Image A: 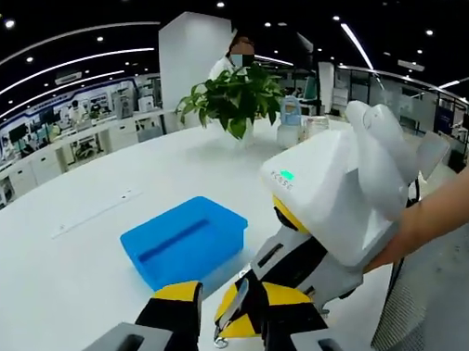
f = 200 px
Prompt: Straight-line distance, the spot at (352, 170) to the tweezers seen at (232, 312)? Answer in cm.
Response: ~14.2 cm

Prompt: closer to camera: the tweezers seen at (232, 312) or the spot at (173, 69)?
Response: the tweezers seen at (232, 312)

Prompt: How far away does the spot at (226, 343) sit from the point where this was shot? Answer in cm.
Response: ~16.0 cm

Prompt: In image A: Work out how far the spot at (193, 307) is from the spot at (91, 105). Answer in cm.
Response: ~531.1 cm

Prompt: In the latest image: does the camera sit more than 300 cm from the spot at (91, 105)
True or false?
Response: true

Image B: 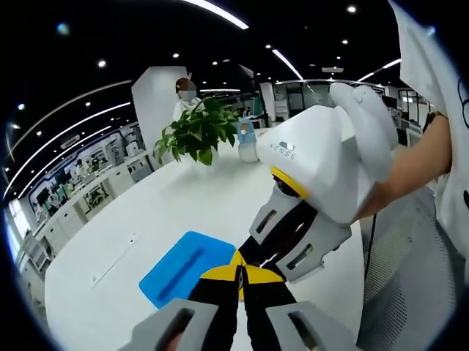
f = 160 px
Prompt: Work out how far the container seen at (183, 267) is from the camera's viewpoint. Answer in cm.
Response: ~27.6 cm

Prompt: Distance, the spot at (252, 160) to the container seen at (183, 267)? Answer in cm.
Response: ~55.3 cm

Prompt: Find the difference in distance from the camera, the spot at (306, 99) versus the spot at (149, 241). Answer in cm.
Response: ~434.6 cm

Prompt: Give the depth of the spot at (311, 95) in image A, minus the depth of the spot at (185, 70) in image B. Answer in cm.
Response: -77.4 cm

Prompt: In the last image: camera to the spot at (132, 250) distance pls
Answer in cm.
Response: ~34.2 cm

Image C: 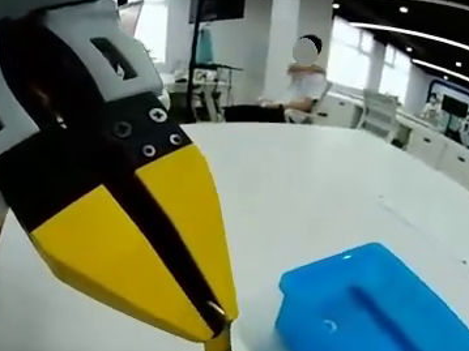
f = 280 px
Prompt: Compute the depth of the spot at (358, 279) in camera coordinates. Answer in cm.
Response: ~23.2 cm

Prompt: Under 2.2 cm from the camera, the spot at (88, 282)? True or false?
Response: false

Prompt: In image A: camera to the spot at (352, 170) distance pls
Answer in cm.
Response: ~7.3 cm

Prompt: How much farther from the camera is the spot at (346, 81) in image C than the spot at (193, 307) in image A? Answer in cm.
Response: 453.7 cm

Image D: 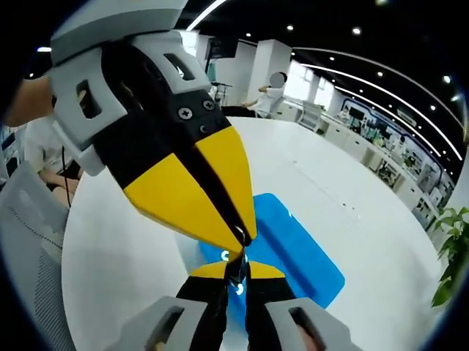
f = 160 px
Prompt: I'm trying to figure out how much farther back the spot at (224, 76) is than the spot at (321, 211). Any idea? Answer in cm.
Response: ~297.9 cm

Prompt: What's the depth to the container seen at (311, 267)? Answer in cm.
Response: ~16.2 cm

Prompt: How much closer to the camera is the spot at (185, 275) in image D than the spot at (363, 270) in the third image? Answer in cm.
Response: 7.1 cm

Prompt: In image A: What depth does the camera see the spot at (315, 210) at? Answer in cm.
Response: ~7.3 cm

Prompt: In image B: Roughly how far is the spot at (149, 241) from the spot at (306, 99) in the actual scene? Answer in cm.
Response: ~616.8 cm

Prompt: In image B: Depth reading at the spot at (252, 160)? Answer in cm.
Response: ~71.2 cm

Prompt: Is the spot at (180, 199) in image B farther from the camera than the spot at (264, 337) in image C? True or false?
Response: true

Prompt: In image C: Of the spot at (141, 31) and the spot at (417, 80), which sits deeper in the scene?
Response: the spot at (417, 80)

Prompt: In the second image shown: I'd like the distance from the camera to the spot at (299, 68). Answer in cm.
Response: ~391.3 cm

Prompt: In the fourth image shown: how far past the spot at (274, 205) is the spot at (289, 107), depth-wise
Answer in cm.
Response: ~237.1 cm

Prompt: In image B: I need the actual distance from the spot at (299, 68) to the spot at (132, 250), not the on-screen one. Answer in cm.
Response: ~608.3 cm

